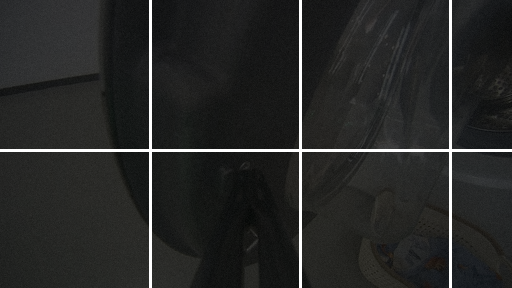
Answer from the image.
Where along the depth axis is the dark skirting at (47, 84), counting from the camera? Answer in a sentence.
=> As far as I can tell, the dark skirting at (47, 84) is 105.8 cm from the camera.
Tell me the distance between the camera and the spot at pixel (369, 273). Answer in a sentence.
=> Along the camera's viewing axis, the spot at pixel (369, 273) is 47.7 cm out.
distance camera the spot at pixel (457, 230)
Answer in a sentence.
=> The spot at pixel (457, 230) has a depth from the camera of 48.8 cm.
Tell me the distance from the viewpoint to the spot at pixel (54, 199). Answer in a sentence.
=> As far as I can tell, the spot at pixel (54, 199) is 61.1 cm from the camera.
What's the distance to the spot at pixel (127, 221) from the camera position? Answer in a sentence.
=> The spot at pixel (127, 221) is at a depth of 58.6 cm.
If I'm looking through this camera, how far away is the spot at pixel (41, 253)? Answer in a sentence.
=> The distance between the lens and the spot at pixel (41, 253) is 49.7 cm.
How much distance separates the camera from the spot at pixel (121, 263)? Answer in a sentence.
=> The spot at pixel (121, 263) is at a depth of 50.3 cm.
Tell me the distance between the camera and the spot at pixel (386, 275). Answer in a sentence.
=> The z-distance from the camera to the spot at pixel (386, 275) is 41.7 cm.
